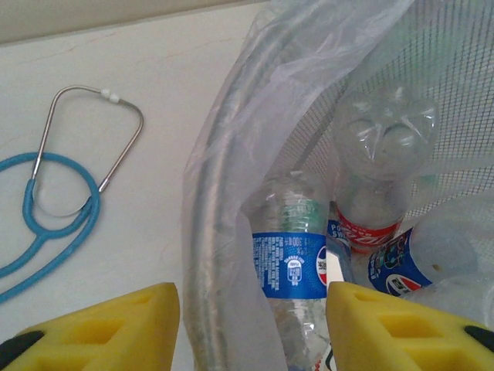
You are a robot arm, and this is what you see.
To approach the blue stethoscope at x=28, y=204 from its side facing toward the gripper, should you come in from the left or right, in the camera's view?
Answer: right
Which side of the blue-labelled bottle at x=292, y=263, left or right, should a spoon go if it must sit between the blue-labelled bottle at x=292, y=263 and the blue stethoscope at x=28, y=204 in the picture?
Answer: left
